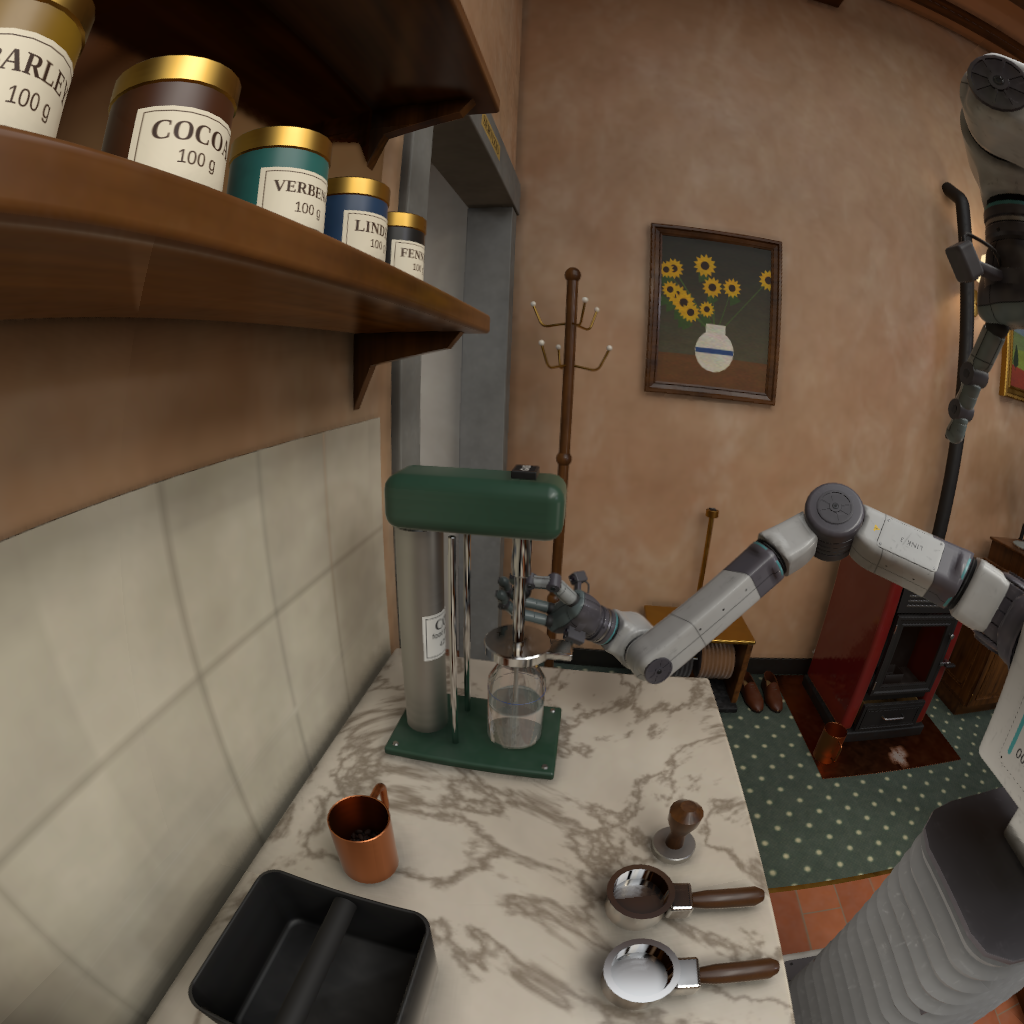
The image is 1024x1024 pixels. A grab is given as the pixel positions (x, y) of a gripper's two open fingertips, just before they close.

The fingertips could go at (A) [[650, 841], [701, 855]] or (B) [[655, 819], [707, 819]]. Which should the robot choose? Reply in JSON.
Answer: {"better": "B", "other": "misses"}

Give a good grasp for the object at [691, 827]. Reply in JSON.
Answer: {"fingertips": [[658, 816], [706, 831]]}

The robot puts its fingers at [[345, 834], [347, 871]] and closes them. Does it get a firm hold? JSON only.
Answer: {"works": true}

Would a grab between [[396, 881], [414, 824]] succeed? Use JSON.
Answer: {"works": false, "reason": "misses"}

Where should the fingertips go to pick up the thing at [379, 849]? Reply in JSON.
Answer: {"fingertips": [[330, 858], [405, 841]]}

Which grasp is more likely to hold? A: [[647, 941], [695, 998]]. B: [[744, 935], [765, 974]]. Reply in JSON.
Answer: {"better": "A", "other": "finger_hits_object"}

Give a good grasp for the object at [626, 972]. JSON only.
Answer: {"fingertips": [[677, 1010], [689, 950]]}

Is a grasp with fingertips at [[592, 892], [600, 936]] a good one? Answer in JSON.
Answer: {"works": false, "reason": "slips"}

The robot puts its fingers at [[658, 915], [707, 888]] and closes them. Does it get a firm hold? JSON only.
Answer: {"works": false, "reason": "finger_hits_object"}

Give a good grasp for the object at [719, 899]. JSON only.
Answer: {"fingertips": [[682, 878], [691, 929]]}

